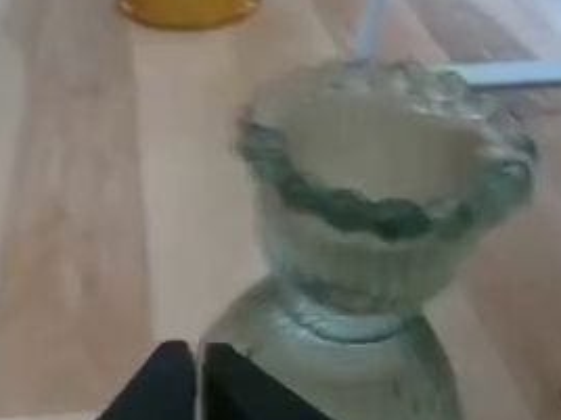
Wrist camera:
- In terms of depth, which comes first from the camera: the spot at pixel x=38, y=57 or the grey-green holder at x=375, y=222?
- the grey-green holder at x=375, y=222
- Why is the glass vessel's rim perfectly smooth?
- It isn't smooth; the rim is wavy and scalloped.
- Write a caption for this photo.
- A greenish glass vessel with a ruffled rim stands on a wooden surface near a dark gripper.
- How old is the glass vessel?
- Can't tell from the photo.
